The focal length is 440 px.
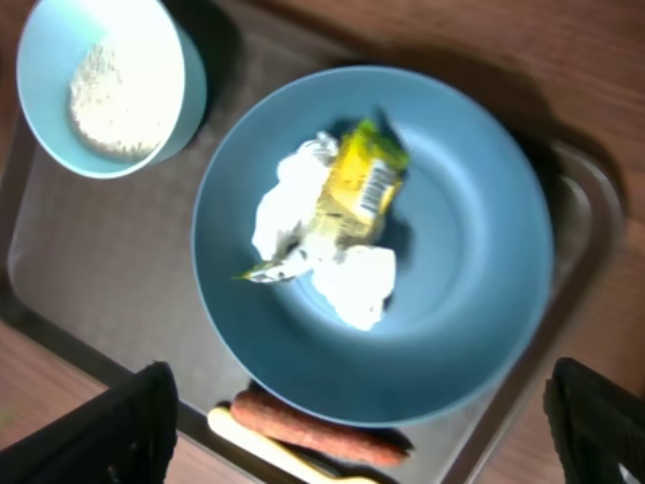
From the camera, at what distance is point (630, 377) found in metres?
0.256

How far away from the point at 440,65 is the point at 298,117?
0.093 metres

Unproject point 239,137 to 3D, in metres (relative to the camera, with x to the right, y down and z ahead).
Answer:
(-0.047, -0.060, 0.255)

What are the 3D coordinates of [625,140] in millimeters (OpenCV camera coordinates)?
(176, -59, 239)

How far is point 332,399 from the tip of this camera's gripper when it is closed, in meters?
0.186

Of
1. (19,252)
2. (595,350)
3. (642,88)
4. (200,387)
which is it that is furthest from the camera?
(19,252)

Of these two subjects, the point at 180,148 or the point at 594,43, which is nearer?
the point at 594,43

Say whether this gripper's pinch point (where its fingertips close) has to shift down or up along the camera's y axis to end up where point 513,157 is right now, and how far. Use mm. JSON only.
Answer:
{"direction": "up", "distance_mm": 77}

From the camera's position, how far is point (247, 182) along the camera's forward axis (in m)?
0.275

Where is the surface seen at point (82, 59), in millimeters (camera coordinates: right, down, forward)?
(-165, -126, 310)

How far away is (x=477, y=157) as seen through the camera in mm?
237

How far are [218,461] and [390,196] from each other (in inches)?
9.99

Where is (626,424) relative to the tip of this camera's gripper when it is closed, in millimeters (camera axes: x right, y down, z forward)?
(42, -5, -29)

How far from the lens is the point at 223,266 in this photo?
280mm

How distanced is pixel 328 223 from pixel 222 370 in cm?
15.8

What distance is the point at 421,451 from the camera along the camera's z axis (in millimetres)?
299

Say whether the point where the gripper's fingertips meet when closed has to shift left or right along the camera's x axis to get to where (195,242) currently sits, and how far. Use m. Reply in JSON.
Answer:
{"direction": "left", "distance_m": 0.082}

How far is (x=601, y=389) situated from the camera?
7.4cm

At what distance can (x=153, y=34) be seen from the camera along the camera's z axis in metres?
0.288

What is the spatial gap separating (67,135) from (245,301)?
0.543 feet

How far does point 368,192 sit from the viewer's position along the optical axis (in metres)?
0.252

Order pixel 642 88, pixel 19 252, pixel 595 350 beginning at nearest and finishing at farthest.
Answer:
pixel 642 88 → pixel 595 350 → pixel 19 252

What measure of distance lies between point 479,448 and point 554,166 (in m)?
0.189

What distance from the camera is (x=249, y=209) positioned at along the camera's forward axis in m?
0.285

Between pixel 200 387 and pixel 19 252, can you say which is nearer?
pixel 200 387

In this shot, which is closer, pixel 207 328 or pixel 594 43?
pixel 594 43

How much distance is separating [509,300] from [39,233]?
0.357 metres
